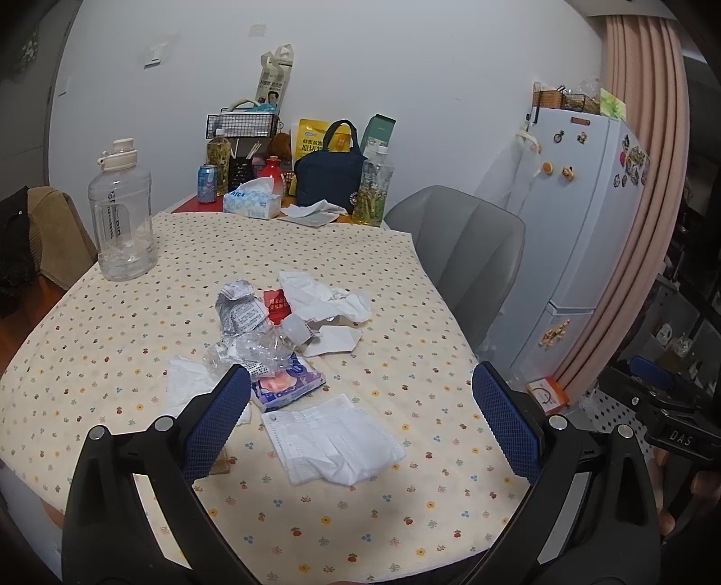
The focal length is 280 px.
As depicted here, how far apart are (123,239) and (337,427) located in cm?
42.3

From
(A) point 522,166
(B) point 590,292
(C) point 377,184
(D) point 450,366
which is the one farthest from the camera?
(A) point 522,166

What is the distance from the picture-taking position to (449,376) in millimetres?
328

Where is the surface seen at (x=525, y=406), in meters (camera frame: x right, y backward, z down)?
(0.054, -0.073, 0.039)

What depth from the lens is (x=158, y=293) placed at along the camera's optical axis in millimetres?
340

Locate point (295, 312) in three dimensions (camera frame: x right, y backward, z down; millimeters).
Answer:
(-78, -330, 29)

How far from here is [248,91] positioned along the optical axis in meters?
0.837

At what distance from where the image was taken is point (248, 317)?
0.307 m

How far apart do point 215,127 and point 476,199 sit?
959 millimetres

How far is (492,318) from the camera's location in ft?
2.234

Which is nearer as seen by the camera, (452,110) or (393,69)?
(393,69)

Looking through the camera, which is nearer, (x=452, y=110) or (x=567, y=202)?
(x=567, y=202)

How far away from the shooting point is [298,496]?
172mm

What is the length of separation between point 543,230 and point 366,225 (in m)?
0.848

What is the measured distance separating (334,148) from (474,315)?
2.308ft

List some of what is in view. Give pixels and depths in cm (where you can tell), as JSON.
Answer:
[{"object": "crushed clear bottle", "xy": [257, 351]}, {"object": "silver wrapper", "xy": [239, 306], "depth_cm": 30.8}, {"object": "big clear jug", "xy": [122, 212]}, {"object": "crumpled tissue", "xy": [325, 297]}, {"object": "flat white paper", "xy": [334, 441], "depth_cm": 21.7}, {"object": "red scrap", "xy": [276, 305], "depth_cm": 35.7}]

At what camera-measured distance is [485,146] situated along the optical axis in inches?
43.21

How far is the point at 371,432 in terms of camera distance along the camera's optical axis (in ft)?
0.795
